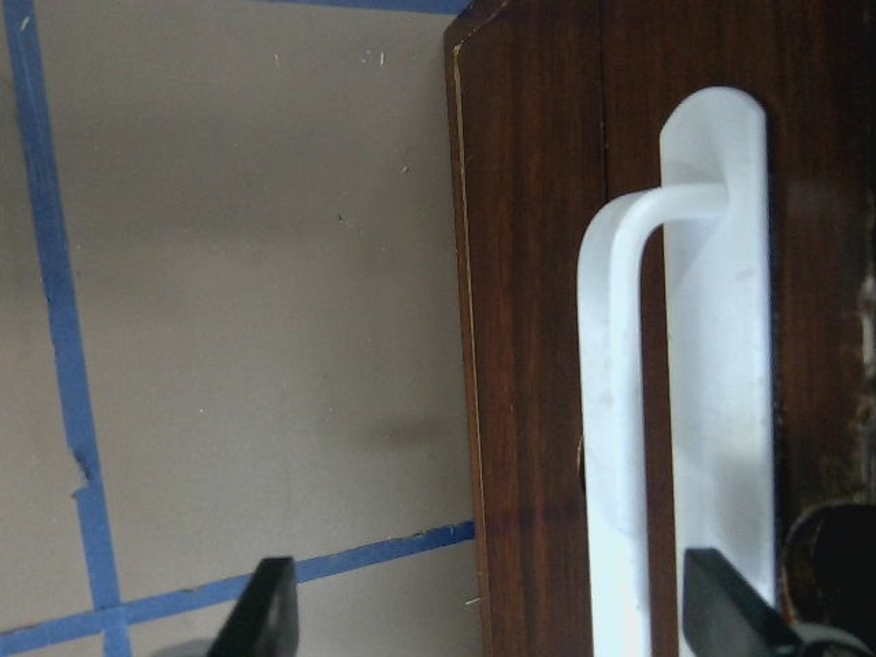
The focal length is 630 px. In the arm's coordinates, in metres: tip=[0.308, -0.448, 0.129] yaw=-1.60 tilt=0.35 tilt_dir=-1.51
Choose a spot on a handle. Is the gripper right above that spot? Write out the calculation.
Handle: at (709, 201)
Going straight down, the gripper lands at: (367, 443)
Offset right in the image ≈ 0.037 m
Offset up in the image ≈ 0.087 m
Image right, in the arm's axes = (cos(yaw), sin(yaw)) = (cos(-1.60), sin(-1.60)) = (-0.029, -1.000)
Image up, in the arm's axes = (-sin(yaw), cos(yaw)) = (1.000, -0.029)
Move = offset right × image right + offset up × image up = 0.037 × (-0.029, -1.000) + 0.087 × (1.000, -0.029) = (0.086, -0.040) m
New position = tip + move = (0.308, -0.448) + (0.086, -0.040) = (0.394, -0.488) m
Distance to move = √(0.086² + (-0.040)²) = 0.095 m
Lined up (within 0.02 m)? 0.095 ≥ 0.02, so no
